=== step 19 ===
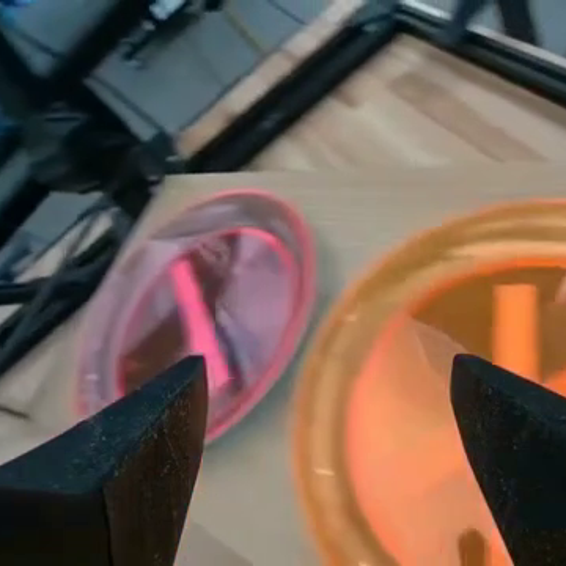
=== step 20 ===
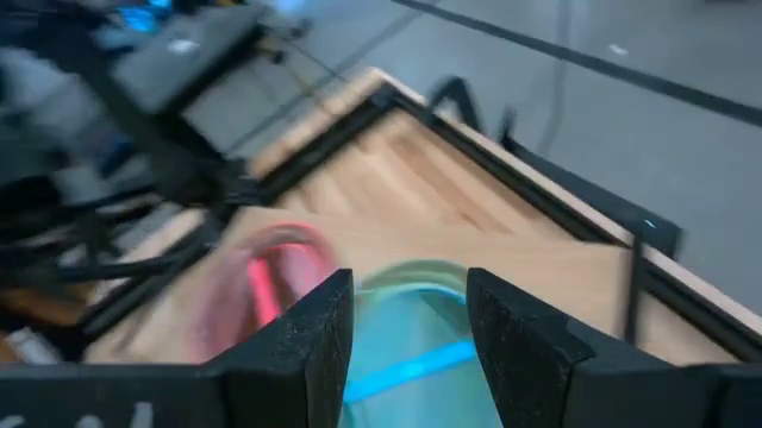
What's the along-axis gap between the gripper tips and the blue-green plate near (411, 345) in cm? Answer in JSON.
{"value_cm": 13.1}
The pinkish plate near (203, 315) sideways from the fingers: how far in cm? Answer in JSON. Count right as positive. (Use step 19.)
{"right_cm": -5.7}
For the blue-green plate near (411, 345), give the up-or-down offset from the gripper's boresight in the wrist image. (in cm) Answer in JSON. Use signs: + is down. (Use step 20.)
{"down_cm": 12.9}
